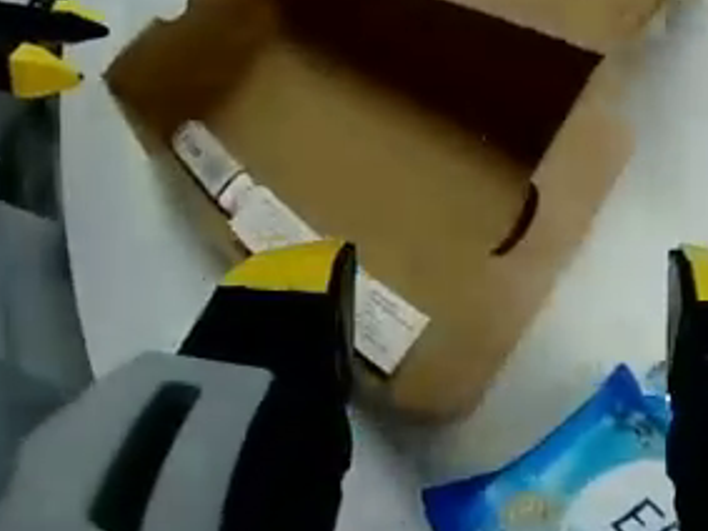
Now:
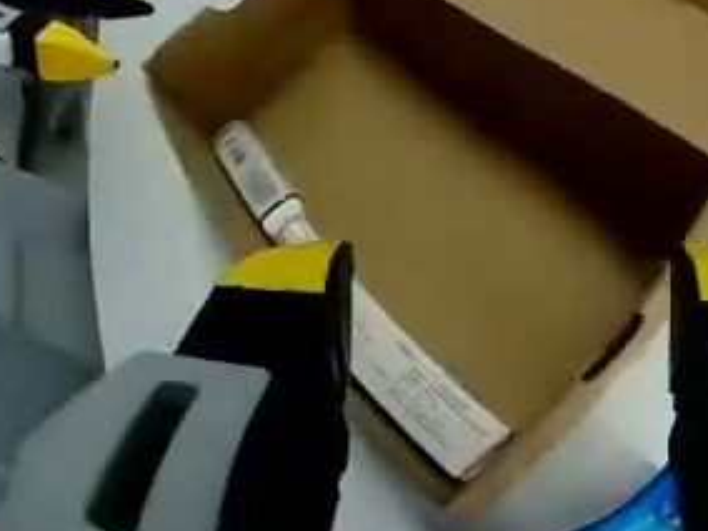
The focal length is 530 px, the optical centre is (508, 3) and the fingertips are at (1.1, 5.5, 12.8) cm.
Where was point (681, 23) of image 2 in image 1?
out of view
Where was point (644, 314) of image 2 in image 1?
[539, 185]
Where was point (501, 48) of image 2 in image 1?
[410, 4]
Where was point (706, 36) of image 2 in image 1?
out of view
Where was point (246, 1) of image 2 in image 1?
[188, 10]
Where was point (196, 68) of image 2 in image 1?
[149, 73]
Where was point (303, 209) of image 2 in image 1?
[252, 180]
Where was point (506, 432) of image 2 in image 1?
[427, 320]
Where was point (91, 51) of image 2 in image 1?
[58, 66]
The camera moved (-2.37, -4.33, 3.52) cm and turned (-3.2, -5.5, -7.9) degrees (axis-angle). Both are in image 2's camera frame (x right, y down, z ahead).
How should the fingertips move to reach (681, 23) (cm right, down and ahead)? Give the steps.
In image 1: out of view, so can't triangulate
Depth ≈ 30.1 cm
Right of the camera ≈ 10.2 cm
Down from the camera ≈ 1.2 cm
From the fingertips = (right, down, depth) − fingertips = (10.2, 1.2, 30.1) − (1.1, 5.5, 12.8) = (9.1, -4.3, 17.3) cm
Between the fingers? no
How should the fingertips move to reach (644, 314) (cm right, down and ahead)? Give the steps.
In image 1: (539, 185)
Lens distortion: too large to triangulate
Depth ≈ 14.1 cm
Right of the camera ≈ 4.2 cm
Down from the camera ≈ 9.7 cm
From the fingertips = (right, down, depth) − fingertips = (4.2, 9.7, 14.1) − (1.1, 5.5, 12.8) = (3.1, 4.2, 1.3) cm
Between the fingers? no
